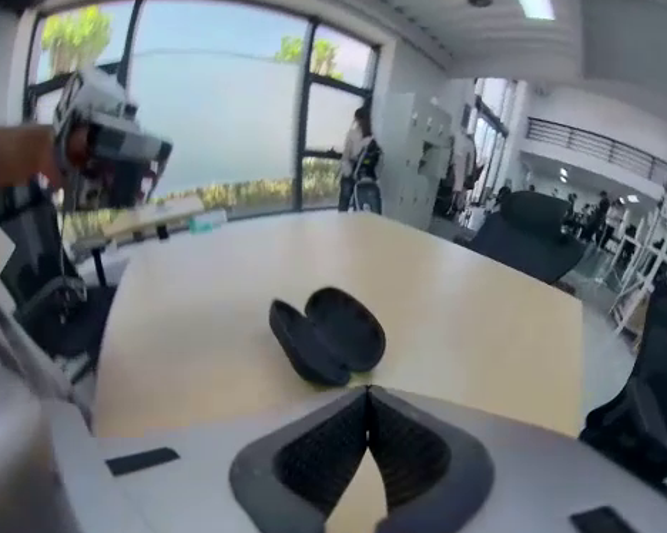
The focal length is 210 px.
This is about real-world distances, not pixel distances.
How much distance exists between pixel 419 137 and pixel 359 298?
253.0cm

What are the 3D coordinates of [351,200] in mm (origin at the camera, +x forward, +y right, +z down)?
(2330, 184, -733)

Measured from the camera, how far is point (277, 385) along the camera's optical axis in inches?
9.78

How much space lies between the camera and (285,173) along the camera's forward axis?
236.0 centimetres

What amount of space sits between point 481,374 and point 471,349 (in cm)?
5.0

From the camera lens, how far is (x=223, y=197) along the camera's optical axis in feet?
6.922

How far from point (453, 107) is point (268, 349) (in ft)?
13.860

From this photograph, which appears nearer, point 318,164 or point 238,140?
point 238,140

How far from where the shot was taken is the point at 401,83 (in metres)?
2.169

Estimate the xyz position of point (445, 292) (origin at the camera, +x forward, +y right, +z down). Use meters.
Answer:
(0.439, 0.251, 0.058)

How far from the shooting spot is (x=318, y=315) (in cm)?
34.3

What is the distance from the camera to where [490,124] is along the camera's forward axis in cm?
365.9

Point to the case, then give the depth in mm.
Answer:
[327,337], 310 mm

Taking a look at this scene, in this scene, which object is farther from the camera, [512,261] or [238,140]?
[238,140]

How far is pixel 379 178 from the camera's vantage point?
2.541 meters

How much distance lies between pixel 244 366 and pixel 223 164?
7.417ft

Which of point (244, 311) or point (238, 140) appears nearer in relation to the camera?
point (244, 311)

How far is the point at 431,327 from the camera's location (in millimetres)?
346
